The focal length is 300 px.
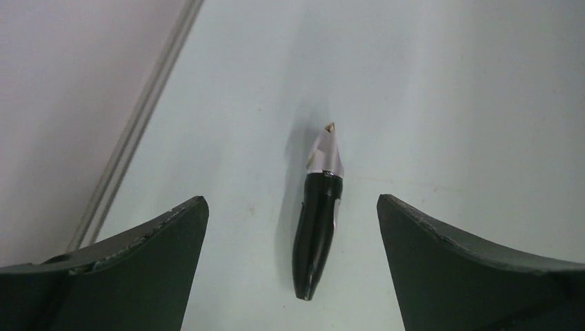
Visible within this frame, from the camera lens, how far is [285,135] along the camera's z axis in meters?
0.367

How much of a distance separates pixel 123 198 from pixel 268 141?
188 mm

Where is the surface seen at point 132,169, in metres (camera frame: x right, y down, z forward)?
(-0.204, 0.004, 0.370)

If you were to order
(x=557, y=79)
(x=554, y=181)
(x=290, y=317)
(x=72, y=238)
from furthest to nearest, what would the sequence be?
(x=72, y=238) > (x=557, y=79) > (x=554, y=181) > (x=290, y=317)

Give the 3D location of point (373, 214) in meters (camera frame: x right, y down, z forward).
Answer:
(0.087, 0.054, 0.326)

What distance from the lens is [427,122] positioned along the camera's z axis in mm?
357

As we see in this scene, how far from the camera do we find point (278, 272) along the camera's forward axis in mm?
314

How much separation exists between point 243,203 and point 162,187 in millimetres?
103

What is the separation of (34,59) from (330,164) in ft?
1.082

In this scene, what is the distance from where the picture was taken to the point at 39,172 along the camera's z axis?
338mm

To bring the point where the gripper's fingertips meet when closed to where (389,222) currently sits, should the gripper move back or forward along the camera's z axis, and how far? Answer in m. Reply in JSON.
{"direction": "back", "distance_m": 0.018}

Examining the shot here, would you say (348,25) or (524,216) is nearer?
(524,216)

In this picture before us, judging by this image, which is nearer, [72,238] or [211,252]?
[211,252]

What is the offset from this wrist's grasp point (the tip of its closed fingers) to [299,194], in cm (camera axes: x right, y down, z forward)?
(0.7, 1.3, 19.2)

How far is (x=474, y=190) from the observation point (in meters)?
0.325

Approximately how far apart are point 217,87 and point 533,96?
39.7cm

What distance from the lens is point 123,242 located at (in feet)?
0.286

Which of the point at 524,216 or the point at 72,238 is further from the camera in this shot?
the point at 72,238

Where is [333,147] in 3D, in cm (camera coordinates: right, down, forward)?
(4.1, -2.0, 31.4)

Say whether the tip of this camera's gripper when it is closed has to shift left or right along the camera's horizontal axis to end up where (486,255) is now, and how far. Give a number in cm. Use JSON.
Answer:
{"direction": "right", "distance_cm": 4.9}

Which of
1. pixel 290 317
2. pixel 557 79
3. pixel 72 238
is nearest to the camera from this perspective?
pixel 290 317

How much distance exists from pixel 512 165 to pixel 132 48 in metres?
0.521

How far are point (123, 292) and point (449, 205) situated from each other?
325mm

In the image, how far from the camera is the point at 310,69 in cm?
39.7

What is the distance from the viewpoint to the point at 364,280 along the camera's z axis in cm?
30.4

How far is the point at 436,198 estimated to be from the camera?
32.5 cm

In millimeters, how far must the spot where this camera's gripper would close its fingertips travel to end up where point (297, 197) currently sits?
192
